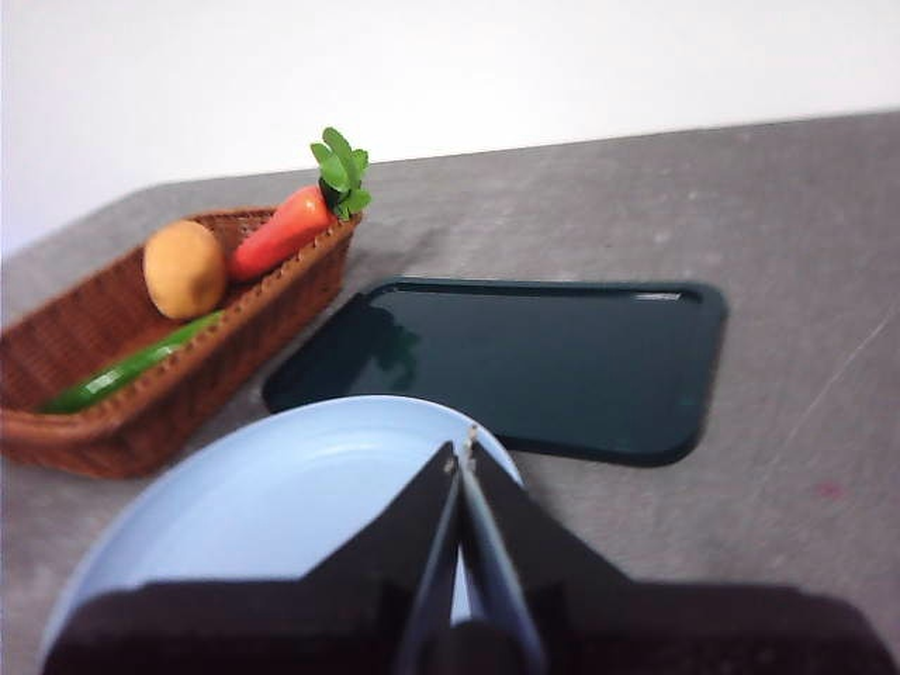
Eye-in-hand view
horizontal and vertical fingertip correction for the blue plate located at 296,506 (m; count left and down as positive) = 0.08, 0.12
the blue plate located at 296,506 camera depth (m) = 0.32
